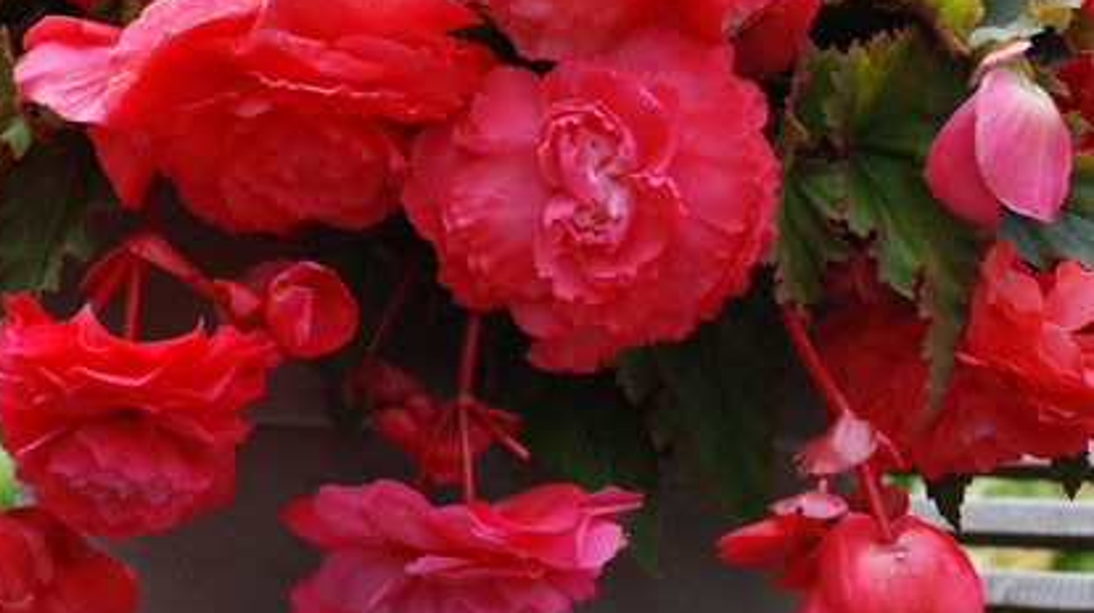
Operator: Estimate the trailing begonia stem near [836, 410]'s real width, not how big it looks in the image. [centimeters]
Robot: 0.5
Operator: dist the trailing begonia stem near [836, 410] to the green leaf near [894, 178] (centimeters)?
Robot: 5.5
